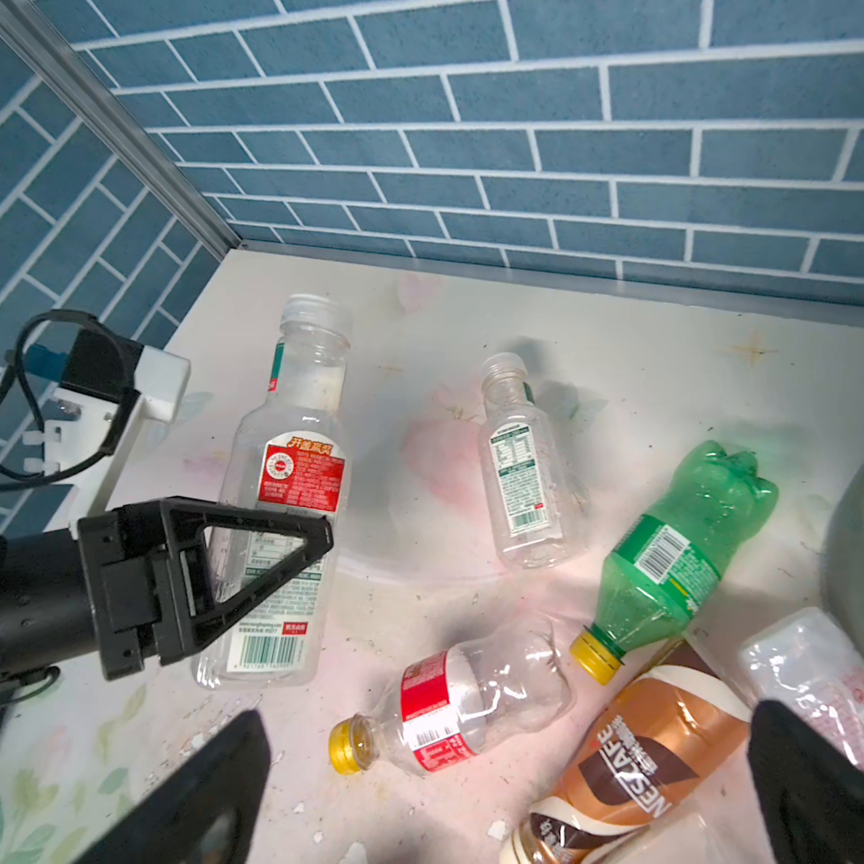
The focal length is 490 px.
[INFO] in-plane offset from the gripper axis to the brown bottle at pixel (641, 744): right: 7.5 cm, down: 15.8 cm
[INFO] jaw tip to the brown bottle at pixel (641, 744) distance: 20.3 cm
